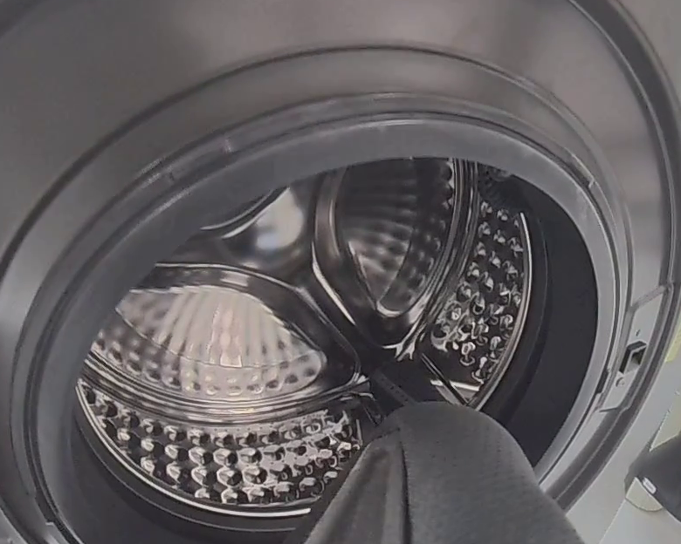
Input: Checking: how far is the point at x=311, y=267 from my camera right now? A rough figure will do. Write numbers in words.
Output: Fifty centimetres
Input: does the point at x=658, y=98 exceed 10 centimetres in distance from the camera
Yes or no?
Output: Yes
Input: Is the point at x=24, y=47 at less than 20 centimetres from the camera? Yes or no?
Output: Yes
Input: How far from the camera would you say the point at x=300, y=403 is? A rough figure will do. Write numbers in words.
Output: Fifty-six centimetres
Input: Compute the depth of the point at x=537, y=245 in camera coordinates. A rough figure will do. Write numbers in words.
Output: Twenty-nine centimetres
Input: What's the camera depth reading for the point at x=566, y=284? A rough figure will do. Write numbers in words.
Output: Twenty-seven centimetres
